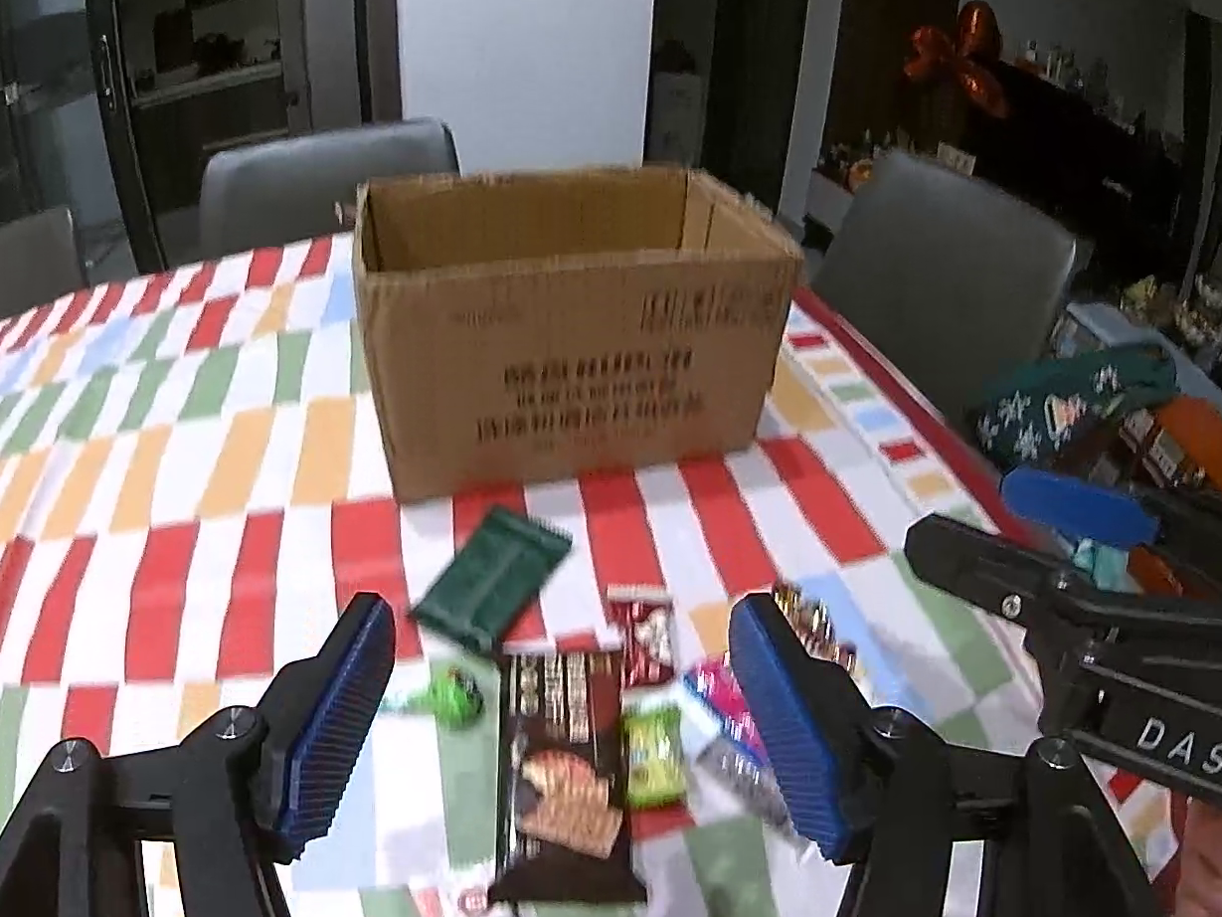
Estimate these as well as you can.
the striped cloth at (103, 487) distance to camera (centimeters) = 35
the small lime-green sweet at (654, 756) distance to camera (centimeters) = 23
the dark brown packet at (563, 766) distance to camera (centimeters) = 23
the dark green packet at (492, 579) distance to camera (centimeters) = 31
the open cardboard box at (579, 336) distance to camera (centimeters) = 30
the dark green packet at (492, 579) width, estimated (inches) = 2
